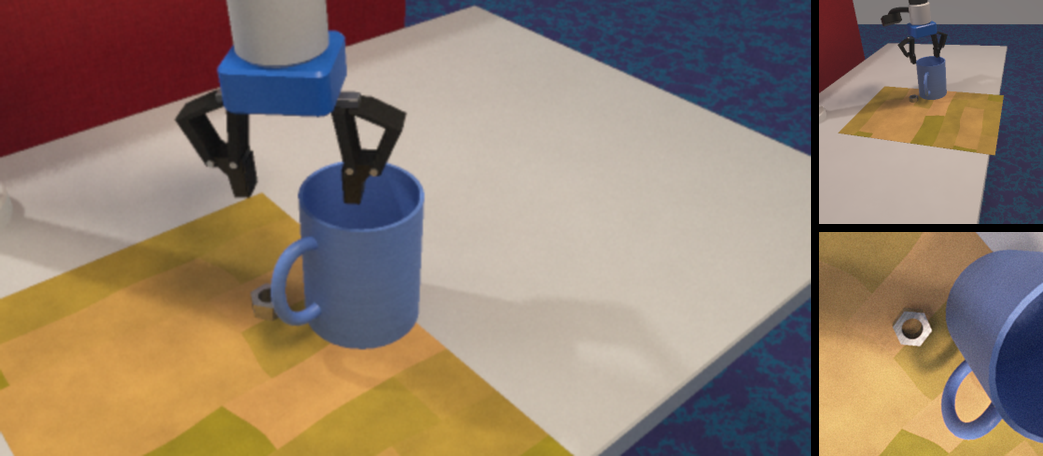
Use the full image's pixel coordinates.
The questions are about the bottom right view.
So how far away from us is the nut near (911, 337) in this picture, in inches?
~8.8 inches
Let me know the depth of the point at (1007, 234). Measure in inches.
~8.6 inches
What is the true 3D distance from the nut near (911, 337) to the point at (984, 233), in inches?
~3.6 inches
